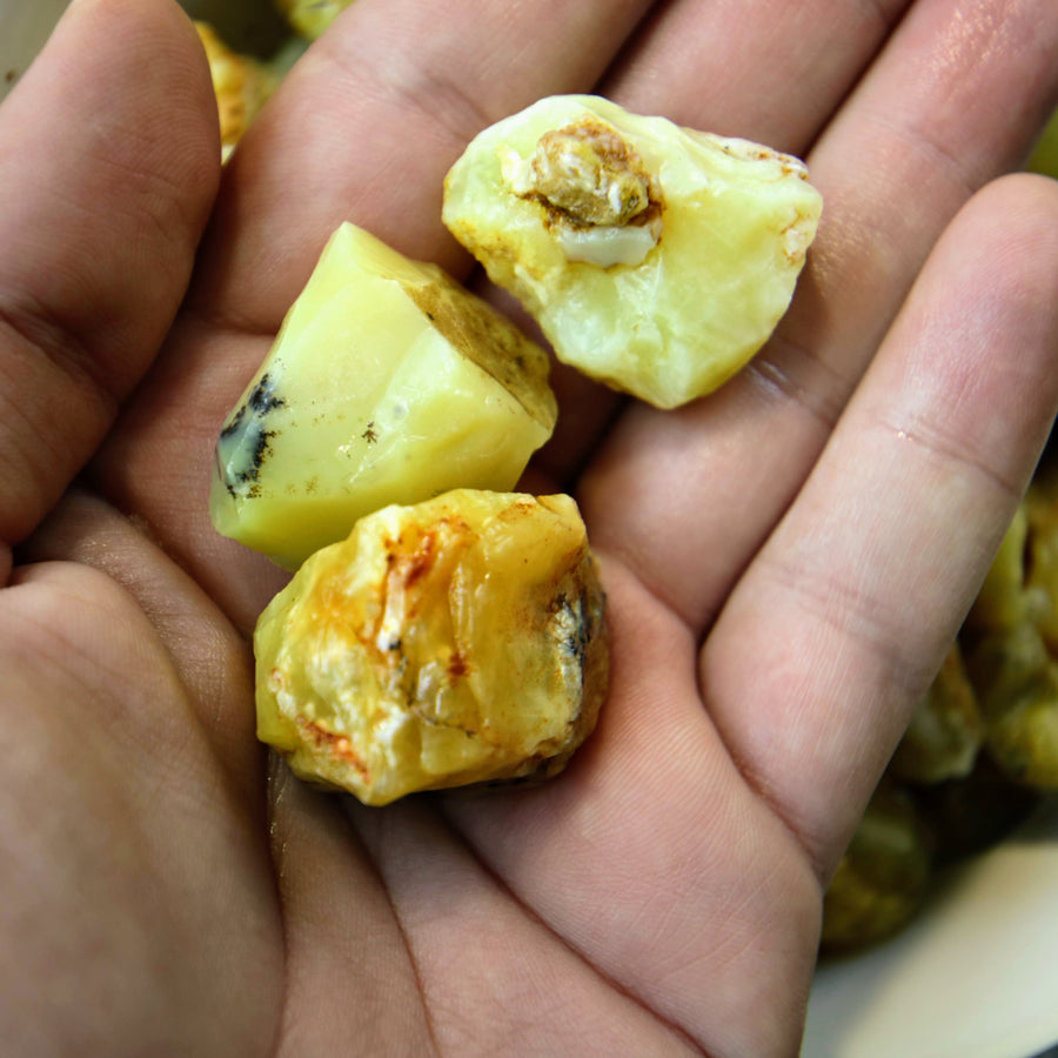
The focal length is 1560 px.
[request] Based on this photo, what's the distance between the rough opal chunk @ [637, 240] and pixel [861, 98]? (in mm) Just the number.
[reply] 31
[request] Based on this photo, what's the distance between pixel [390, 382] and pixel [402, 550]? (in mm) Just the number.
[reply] 14
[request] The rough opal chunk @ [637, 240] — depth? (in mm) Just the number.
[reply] 124
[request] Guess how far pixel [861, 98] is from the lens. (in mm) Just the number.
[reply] 140
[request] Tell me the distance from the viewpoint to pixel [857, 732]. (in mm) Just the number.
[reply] 123
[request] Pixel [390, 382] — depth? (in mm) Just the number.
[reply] 116
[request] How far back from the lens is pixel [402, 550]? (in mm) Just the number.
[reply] 110
